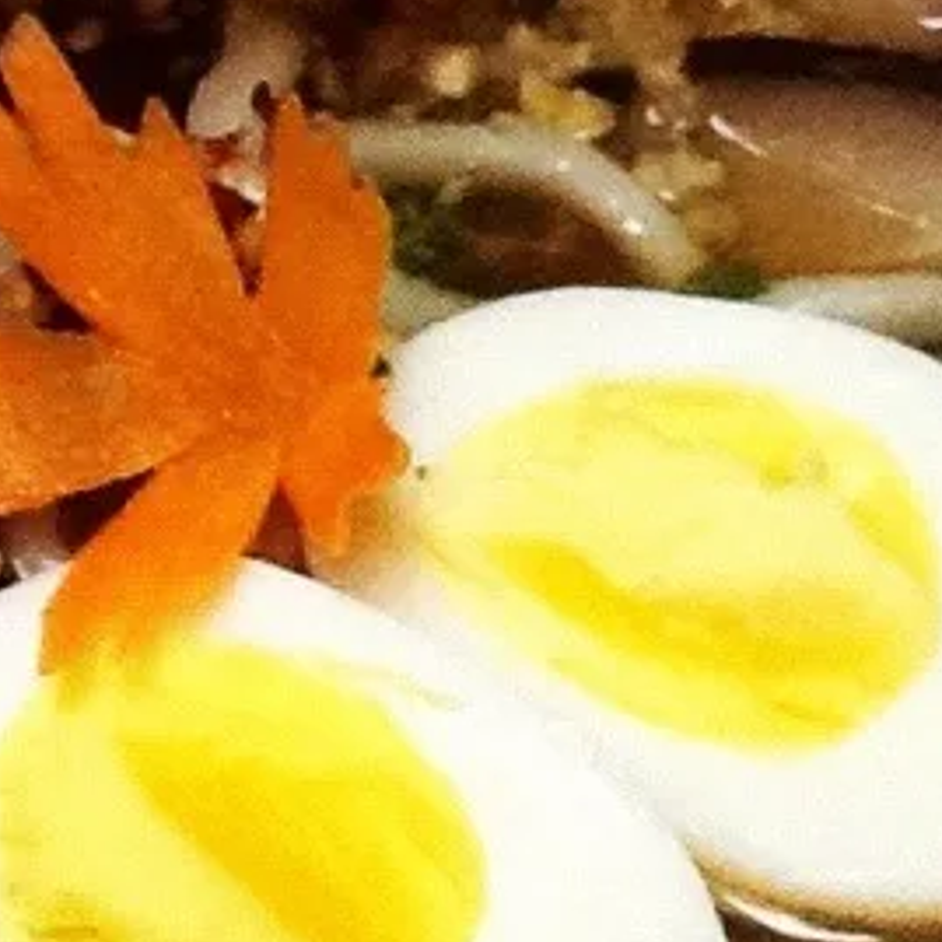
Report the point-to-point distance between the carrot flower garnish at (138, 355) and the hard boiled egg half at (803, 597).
4.5cm
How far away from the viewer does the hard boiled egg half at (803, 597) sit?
27.7cm
